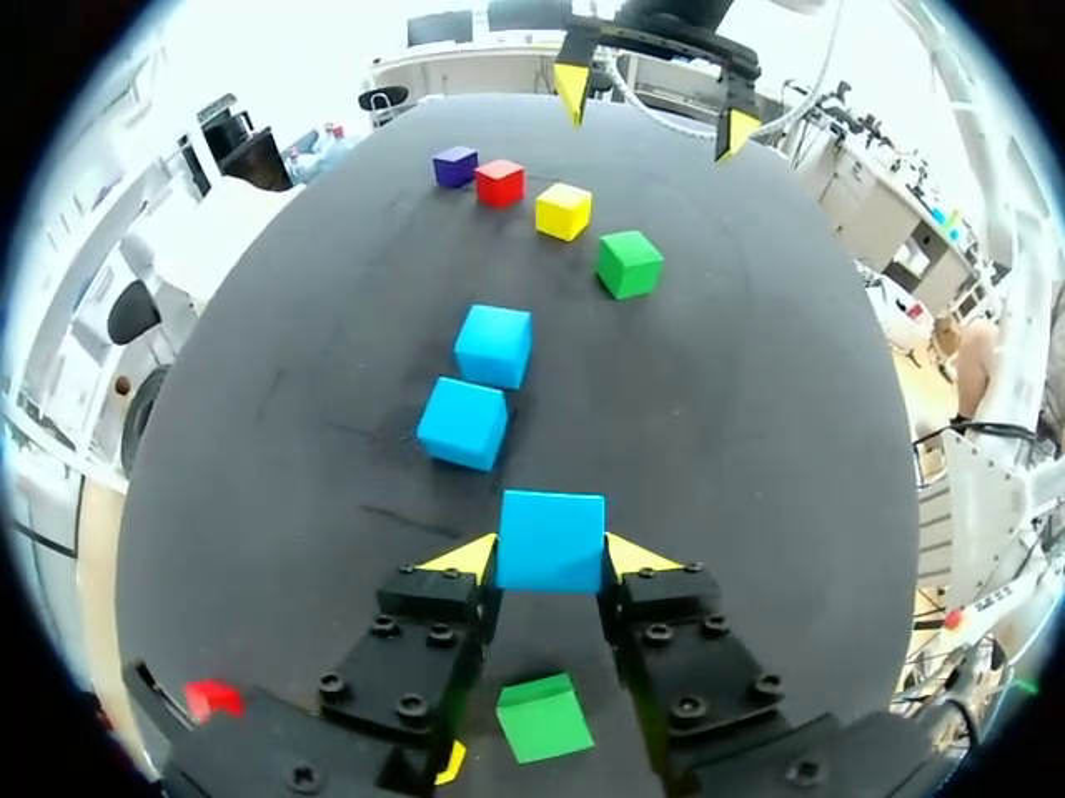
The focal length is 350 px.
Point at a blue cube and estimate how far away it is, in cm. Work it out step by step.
Position in the image: (551, 541)
Edge pixels: (498, 539), (605, 546)
Size in pixels = sqrt((605 - 498)^2 + (546 - 539)^2) = 107 px
Actual size: about 3.1 cm
Depth = focal length * actual size / size in pixels = 350 * 3.1 / 107 = 10.1 cm
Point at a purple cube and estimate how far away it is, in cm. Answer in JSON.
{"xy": [455, 167], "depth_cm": 25.2}
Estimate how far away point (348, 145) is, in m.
1.195
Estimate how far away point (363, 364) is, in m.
0.189
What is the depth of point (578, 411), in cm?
18.1
